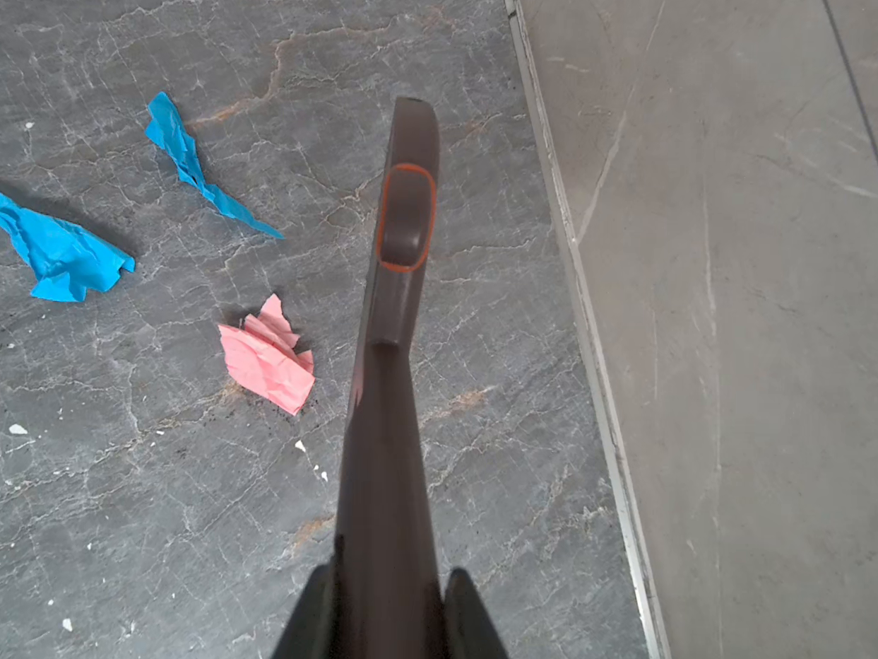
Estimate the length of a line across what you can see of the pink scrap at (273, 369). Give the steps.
Actual span: about 6.5 cm
Opposite edges: (244, 319), (298, 410)
Span in pixels = sqrt((298 - 244)^2 + (410 - 319)^2) = 106 px
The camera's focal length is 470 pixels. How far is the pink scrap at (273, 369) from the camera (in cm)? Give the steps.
Distance from the camera = focal length * actual span / span in pixels = 470 * 6.5 / 106 = 28.8 cm
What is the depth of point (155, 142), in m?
0.304
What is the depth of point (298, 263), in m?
0.332
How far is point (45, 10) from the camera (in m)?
0.317
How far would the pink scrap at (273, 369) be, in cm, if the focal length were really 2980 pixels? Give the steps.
Distance from the camera = focal length * actual span / span in pixels = 2980 * 6.5 / 106 = 182.7 cm
